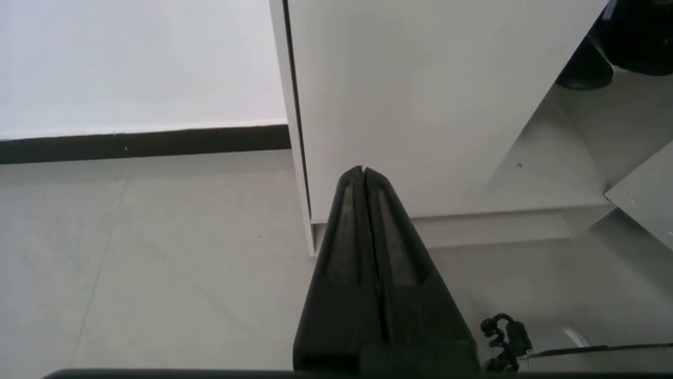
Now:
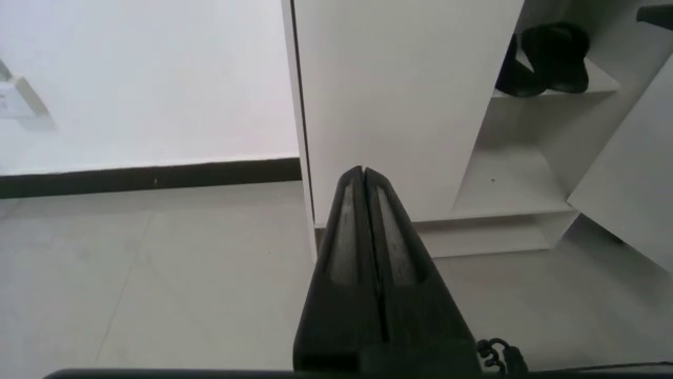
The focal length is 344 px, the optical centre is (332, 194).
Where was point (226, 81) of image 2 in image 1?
[200, 33]
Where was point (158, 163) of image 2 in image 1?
[126, 129]
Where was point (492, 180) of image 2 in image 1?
[520, 166]
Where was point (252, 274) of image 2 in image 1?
[240, 263]
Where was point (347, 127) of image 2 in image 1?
[355, 119]
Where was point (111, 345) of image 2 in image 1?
[84, 345]
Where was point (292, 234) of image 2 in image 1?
[285, 215]
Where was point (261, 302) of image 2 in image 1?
[250, 297]
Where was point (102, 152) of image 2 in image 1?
[56, 115]
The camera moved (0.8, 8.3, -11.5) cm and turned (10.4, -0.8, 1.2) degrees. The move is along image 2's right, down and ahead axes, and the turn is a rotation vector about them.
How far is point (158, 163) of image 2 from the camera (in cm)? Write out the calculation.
In image 1: (126, 129)
Lens distortion: small
Corrected for the turn = (126, 129) rotated by (-10.4, 0.8, -1.2) degrees = (135, 197)
Disparity in y = 197 - 163 = 34 px
Pixels from centre = 197 - 194 = 3 px
Depth = (focal length * move down - pixels from centre * move ahead) / disparity = (344 * 8.3 - 3 * (-11.5)) / 34 = (2855.2 - (-34.5)) / 34 = 2889.7 / 34 = 85.0 cm
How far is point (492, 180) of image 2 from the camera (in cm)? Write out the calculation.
In image 1: (520, 166)
Lens distortion: small
Corrected for the turn = (520, 166) rotated by (-10.4, 0.8, -1.2) degrees = (526, 225)
Disparity in y = 225 - 180 = 45 px
Pixels from centre = 225 - 194 = 31 px
Depth = (focal length * move down - pixels from centre * move ahead) / disparity = (344 * 8.3 - 31 * (-11.5)) / 45 = (2855.2 - (-356.5)) / 45 = 3211.7 / 45 = 71.4 cm
